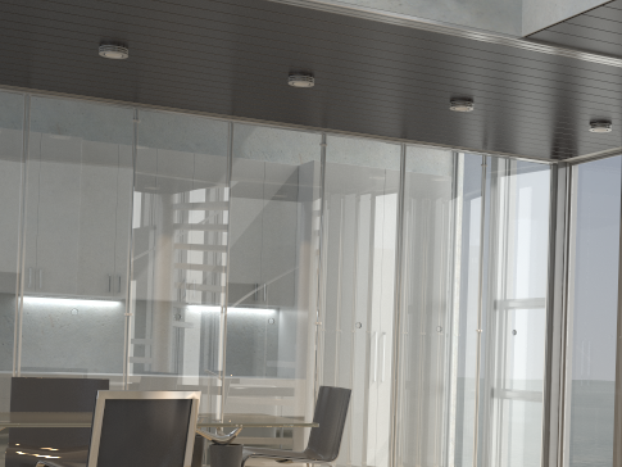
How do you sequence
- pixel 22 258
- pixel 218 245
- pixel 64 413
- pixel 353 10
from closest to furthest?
1. pixel 353 10
2. pixel 64 413
3. pixel 22 258
4. pixel 218 245

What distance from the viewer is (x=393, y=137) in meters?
8.37

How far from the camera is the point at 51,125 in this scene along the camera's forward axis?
7480 mm

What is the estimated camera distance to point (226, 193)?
7.90 metres

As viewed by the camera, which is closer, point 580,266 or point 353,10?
point 353,10

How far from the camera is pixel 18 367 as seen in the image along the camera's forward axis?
7.28 m

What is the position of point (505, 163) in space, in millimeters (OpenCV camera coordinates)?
(1505, -542, 8761)

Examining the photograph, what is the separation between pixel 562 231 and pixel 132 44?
4115mm

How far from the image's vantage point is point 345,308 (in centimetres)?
813

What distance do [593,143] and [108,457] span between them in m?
4.47

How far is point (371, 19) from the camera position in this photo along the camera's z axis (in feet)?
17.8

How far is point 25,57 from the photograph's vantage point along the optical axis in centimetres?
657

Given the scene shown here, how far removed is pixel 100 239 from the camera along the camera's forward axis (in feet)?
24.6

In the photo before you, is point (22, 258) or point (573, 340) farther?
point (573, 340)

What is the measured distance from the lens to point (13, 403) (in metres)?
6.66

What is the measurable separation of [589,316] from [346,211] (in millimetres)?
2072

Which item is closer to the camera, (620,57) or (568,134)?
(620,57)

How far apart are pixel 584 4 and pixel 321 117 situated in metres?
2.87

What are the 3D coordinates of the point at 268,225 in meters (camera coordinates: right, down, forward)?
(-0.29, -0.05, 7.97)

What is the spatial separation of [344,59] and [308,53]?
0.69ft

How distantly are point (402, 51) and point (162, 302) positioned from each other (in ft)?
8.51

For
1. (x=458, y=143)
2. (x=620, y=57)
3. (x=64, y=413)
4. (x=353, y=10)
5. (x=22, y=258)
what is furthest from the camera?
(x=458, y=143)

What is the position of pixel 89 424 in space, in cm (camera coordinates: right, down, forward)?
(-108, 93, 561)
